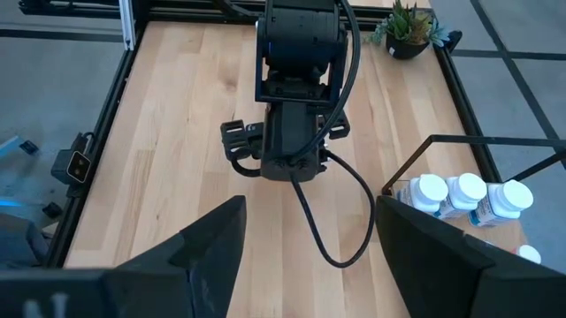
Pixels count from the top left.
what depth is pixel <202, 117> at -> I'd say 57.7 centimetres.
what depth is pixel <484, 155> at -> I'd say 54.8 centimetres.
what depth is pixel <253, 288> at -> I'd say 42.9 centimetres.
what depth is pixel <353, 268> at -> I'd say 45.1 centimetres.
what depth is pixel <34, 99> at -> I'd say 159.0 centimetres.
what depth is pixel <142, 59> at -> I'd say 64.6 centimetres.
